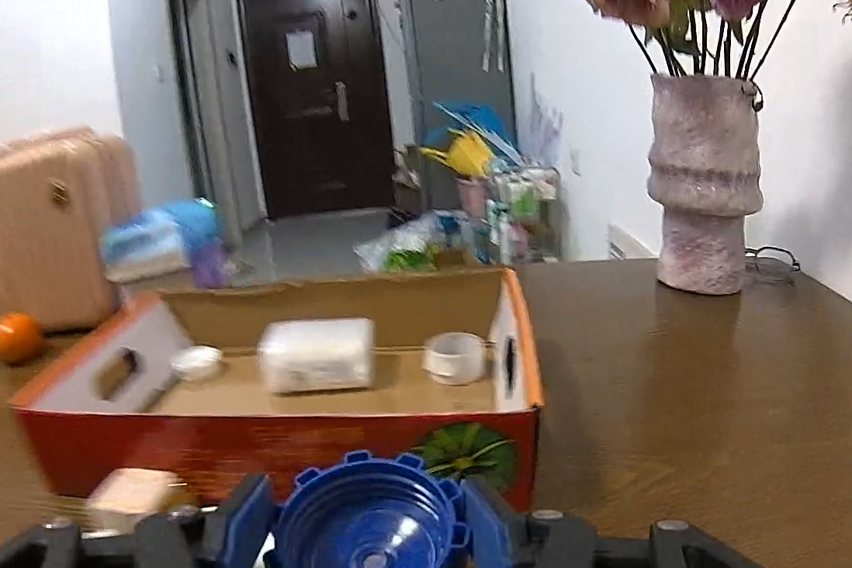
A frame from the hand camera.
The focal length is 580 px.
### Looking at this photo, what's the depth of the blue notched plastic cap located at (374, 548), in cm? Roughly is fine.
13 cm

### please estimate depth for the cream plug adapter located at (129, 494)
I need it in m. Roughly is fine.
0.30 m

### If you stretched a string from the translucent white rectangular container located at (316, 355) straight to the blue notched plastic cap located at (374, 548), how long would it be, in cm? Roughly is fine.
31 cm

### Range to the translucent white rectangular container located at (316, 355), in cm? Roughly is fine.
44 cm

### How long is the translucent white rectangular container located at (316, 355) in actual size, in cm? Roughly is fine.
9 cm

